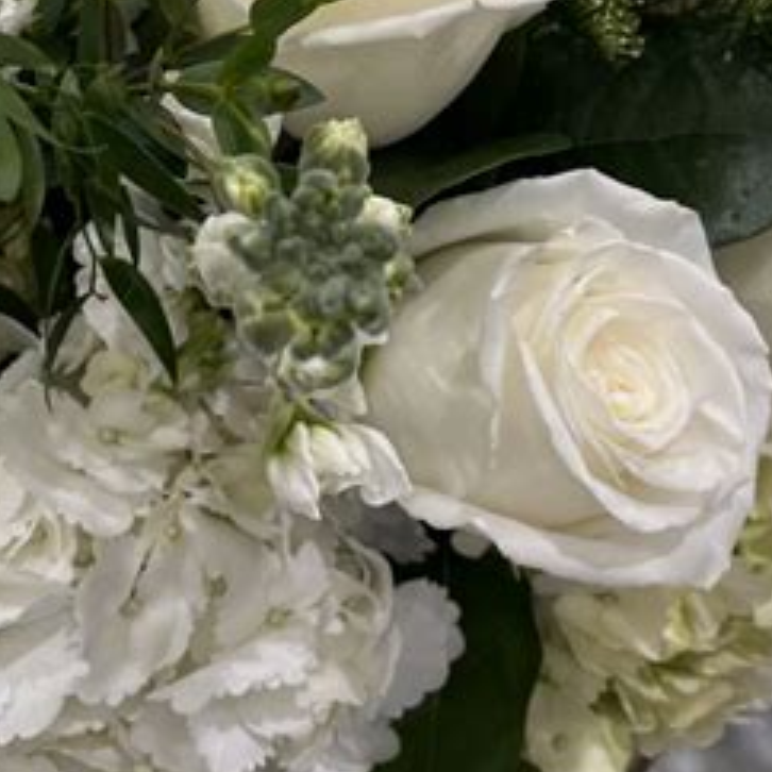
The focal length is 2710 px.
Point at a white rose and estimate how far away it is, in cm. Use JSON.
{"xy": [575, 384], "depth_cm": 43.5}
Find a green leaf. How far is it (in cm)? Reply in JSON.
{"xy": [697, 122], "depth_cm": 48.7}
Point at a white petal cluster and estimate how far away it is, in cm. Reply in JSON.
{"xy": [4, 668], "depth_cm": 44.6}
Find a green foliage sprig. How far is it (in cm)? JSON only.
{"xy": [55, 132], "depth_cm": 44.4}
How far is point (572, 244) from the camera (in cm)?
45.1
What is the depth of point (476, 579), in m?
0.498
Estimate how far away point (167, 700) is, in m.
0.450
